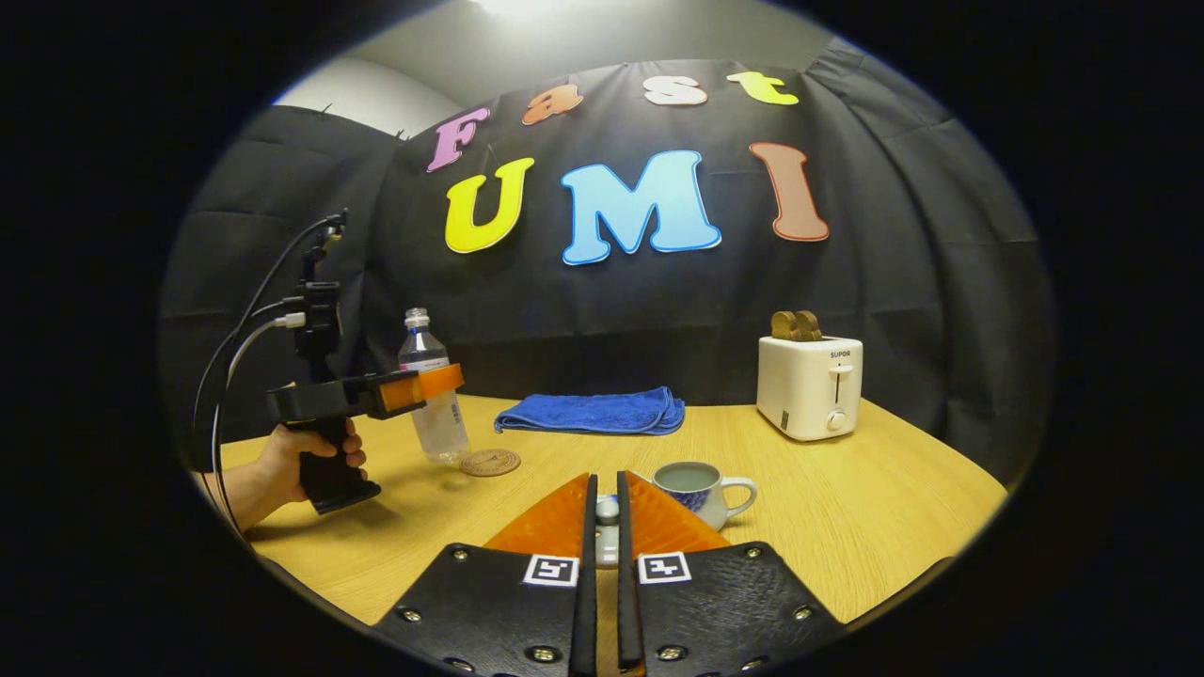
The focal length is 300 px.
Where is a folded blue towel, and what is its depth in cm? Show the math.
Location: (593, 412)
Endpoints: (506, 410), (684, 410)
Size in pixels = 684 - 506 = 178 px
True size: about 34.8 cm
Distance from the camera = focal length * true size / size in pixels = 300 * 34.8 / 178 = 58.7 cm
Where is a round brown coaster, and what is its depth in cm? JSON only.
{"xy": [490, 461], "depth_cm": 38.7}
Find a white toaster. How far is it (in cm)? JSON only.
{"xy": [809, 387], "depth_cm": 34.7}
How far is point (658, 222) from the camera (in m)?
0.599
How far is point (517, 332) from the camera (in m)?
0.708
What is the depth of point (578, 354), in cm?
67.7
